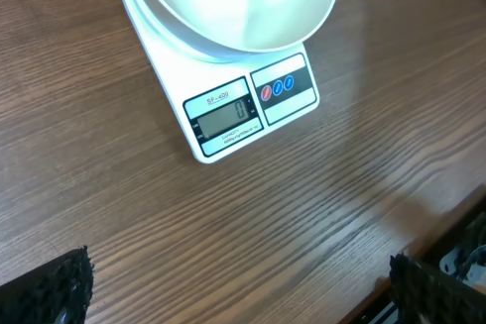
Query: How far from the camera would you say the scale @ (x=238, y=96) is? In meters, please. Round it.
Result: 0.30 m
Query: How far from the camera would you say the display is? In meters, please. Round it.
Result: 0.30 m
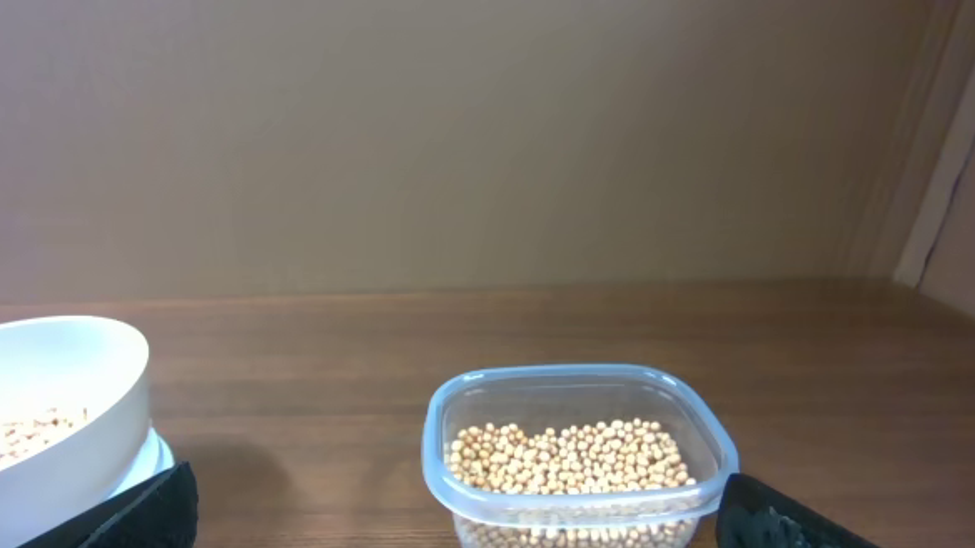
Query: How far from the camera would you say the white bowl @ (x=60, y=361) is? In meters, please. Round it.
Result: 0.36 m
